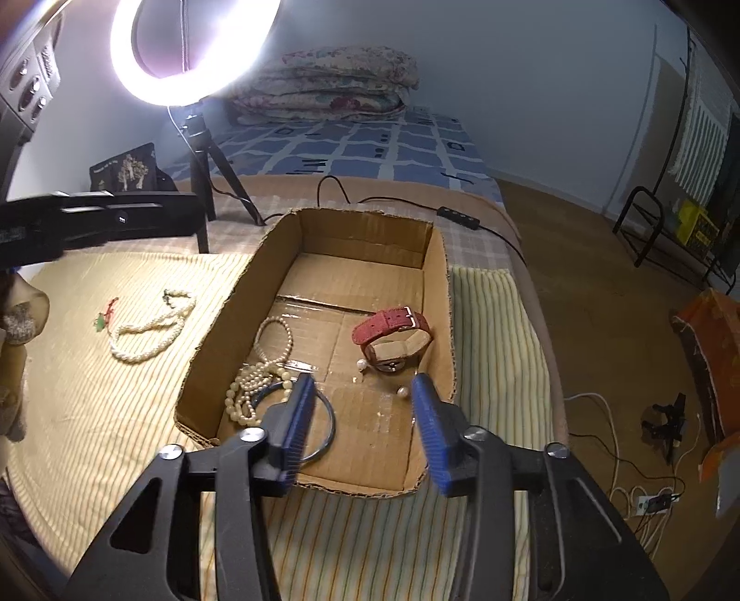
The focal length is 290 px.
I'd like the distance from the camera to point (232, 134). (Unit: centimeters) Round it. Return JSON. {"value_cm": 88}
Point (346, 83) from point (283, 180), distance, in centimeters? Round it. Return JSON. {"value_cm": 65}
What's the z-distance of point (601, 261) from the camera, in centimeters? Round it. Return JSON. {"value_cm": 98}
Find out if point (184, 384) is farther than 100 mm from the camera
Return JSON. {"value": true}
